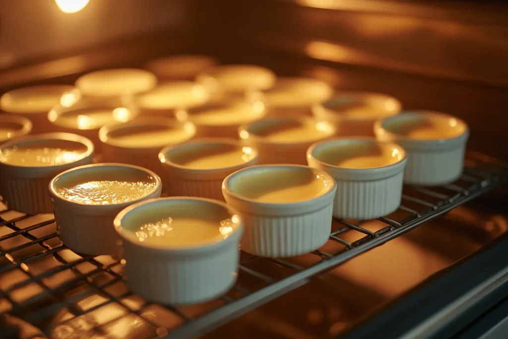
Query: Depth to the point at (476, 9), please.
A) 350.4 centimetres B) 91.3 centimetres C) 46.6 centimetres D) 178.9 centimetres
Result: B
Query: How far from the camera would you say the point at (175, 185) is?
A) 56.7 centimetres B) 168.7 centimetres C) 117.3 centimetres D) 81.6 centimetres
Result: D
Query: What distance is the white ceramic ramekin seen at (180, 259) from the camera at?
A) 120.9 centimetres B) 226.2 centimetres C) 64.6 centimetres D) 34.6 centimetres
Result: C
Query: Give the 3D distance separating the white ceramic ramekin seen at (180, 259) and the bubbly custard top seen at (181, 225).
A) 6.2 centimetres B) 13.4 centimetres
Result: A
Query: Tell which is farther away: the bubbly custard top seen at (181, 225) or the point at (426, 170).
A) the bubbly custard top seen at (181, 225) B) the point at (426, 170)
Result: B
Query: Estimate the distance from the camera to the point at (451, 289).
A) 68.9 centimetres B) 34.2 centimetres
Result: A
